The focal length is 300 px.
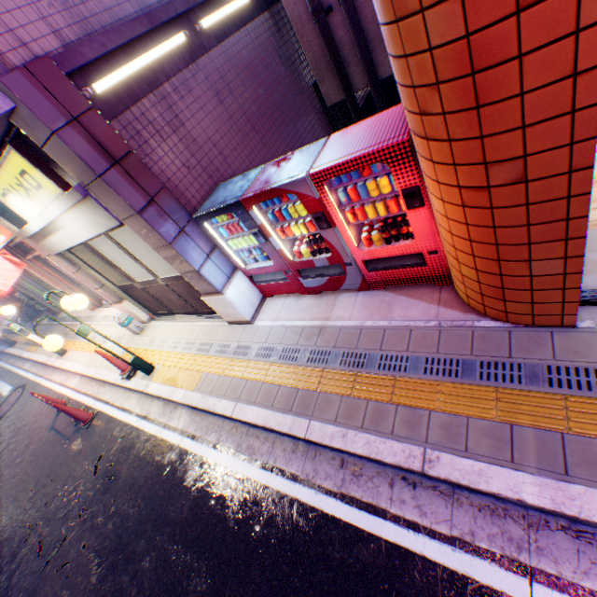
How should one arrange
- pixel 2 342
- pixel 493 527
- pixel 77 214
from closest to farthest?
pixel 493 527, pixel 77 214, pixel 2 342

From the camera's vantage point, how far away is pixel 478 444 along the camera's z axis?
2734 millimetres

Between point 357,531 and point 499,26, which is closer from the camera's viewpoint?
point 499,26

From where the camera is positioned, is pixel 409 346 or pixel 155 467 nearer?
pixel 409 346

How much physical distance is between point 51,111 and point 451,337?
5325 millimetres

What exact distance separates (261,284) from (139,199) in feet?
7.83

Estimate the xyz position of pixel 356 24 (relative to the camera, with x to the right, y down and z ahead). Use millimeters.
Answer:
(1026, -4819, 5254)

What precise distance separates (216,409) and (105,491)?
2598 mm

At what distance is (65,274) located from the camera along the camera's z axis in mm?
10602

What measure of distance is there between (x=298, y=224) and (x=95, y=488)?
19.1 ft

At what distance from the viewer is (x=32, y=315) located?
1589 cm

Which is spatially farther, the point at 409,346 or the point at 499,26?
the point at 409,346

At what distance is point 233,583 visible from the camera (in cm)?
323

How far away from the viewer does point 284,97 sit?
7.09 m

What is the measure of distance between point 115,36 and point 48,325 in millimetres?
13943

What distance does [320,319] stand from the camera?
483cm

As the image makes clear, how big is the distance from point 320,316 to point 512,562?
11.0 ft

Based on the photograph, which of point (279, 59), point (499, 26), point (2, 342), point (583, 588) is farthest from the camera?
point (2, 342)

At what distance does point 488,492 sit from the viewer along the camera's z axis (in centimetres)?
250

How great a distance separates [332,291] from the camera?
5.11 metres

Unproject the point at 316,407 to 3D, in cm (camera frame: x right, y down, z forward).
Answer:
(23, 140, 384)

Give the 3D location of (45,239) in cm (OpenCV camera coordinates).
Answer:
(-509, -119, 600)

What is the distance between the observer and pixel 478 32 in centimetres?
158
